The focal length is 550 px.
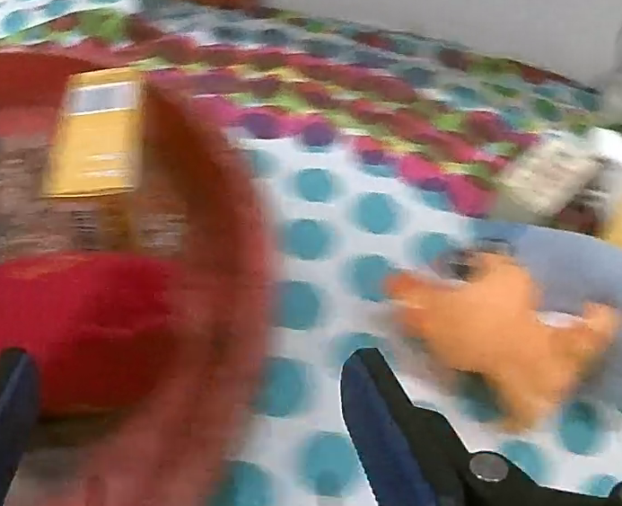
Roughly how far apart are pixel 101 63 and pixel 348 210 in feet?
0.491

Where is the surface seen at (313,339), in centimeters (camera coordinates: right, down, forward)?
(0.2, 3.4, 21.5)

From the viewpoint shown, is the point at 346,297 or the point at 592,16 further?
the point at 592,16

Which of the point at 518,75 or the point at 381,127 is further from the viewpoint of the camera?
the point at 518,75

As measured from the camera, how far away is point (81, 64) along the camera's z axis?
0.877ft

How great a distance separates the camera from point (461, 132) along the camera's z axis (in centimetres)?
31.4

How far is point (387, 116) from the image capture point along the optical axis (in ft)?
1.034

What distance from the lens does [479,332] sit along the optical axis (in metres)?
0.180

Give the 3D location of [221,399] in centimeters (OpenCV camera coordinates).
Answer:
(-2.5, 4.2, 15.4)

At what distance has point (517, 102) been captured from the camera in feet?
1.125

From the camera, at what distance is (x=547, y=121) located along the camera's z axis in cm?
33.2

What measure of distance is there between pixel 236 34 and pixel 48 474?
12.24 inches

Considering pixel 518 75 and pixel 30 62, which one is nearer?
pixel 30 62

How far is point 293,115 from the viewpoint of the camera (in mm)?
307

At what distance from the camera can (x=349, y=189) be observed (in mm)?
272

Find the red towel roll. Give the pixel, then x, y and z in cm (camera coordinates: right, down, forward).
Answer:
(56, 332), at (-6.9, 2.3, 14.1)

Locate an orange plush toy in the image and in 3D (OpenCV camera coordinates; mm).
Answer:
(505,323), at (67, 24, 180)

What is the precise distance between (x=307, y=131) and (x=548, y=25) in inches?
8.06

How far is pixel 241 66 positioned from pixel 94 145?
0.165m
